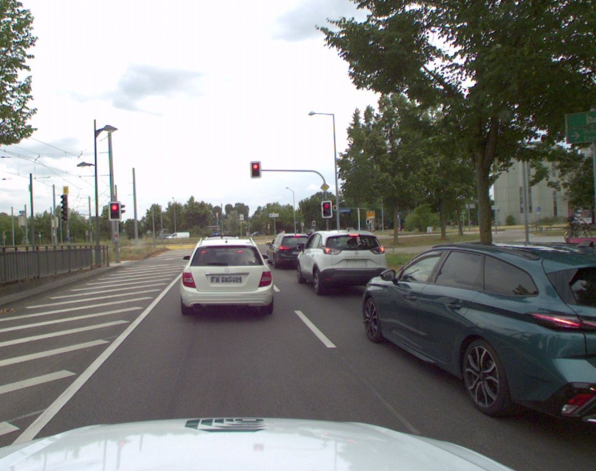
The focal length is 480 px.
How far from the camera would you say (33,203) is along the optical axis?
1268 centimetres

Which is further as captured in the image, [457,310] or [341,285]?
[341,285]

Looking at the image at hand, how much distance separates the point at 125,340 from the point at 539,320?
511cm

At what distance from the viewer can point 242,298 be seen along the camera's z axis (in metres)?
8.28

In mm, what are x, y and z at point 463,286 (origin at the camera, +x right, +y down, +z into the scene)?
(1513, 475, 4906)

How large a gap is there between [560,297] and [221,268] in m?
5.50

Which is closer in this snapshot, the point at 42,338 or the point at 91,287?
the point at 42,338

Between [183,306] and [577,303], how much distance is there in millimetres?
7689

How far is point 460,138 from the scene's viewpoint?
479 inches

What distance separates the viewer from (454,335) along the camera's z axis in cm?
483

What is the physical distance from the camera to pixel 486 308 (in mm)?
4408

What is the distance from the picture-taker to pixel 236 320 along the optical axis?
8398mm

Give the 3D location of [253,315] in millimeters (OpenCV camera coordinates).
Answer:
(-881, 1451, 8810)

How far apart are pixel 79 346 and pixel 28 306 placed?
448cm

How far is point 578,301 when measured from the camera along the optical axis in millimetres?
3761

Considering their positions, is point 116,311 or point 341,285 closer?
point 116,311

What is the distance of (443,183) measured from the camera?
44018 mm

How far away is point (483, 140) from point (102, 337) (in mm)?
8966

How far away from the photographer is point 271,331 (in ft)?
24.6

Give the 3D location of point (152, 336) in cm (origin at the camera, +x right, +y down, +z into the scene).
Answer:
(-225, 152, 705)

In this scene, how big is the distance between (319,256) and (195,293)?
4.46m

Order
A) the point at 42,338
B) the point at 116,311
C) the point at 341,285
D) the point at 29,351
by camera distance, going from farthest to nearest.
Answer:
the point at 341,285 > the point at 116,311 > the point at 42,338 > the point at 29,351

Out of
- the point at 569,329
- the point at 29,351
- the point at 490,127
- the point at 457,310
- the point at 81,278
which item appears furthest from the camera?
the point at 81,278
